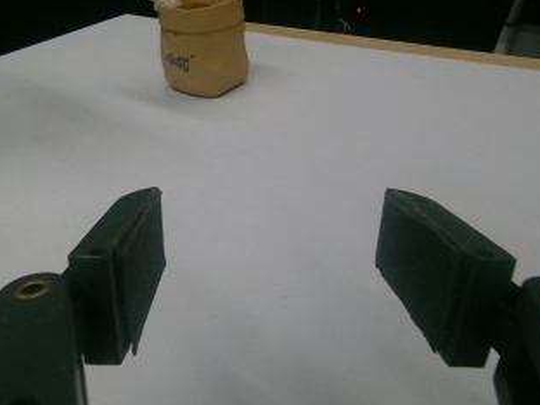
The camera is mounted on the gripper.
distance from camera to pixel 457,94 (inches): 12.5
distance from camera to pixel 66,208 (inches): 9.0
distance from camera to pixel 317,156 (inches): 10.2
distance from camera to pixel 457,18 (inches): 59.7
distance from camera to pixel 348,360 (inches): 5.8
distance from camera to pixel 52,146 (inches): 11.4
